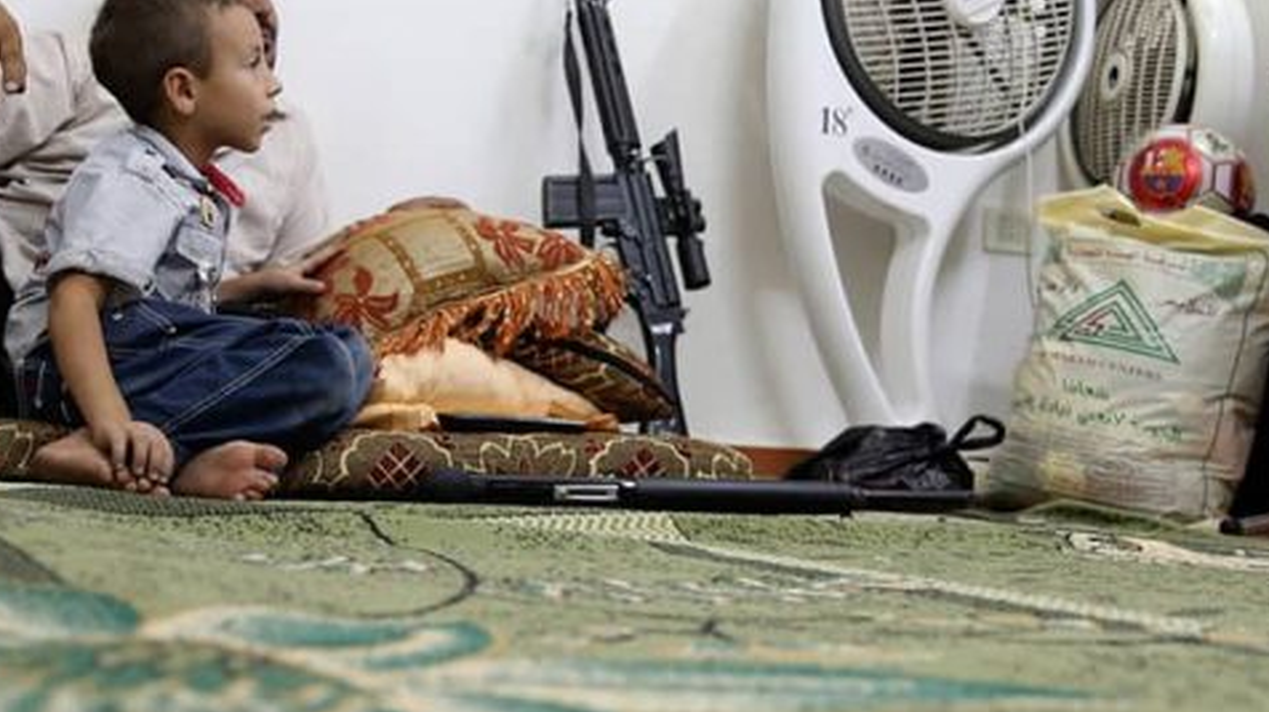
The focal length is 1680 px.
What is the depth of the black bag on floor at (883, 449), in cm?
244.5
